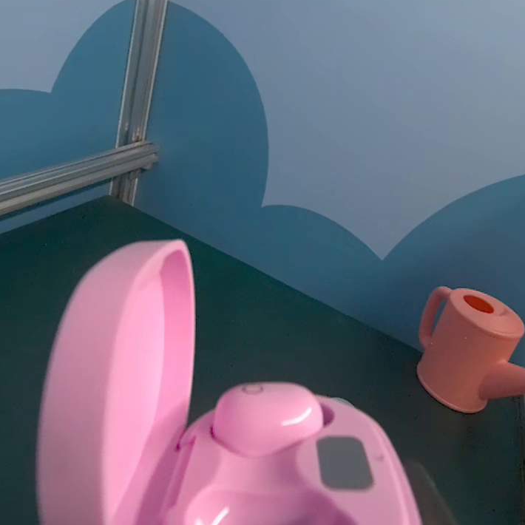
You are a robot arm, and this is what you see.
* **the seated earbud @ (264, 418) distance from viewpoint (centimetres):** 9
